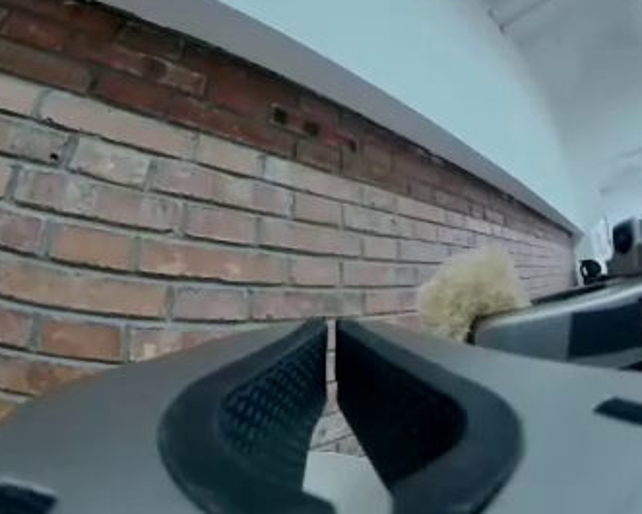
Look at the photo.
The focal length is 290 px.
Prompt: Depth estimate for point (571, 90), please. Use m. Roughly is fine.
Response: roughly 2.40 m

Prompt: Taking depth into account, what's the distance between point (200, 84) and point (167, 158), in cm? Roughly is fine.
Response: roughly 15 cm

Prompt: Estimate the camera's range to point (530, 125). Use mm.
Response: roughly 1375 mm

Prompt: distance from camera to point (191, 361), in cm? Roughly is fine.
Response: roughly 8 cm

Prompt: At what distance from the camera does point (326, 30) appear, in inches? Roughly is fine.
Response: roughly 17 in

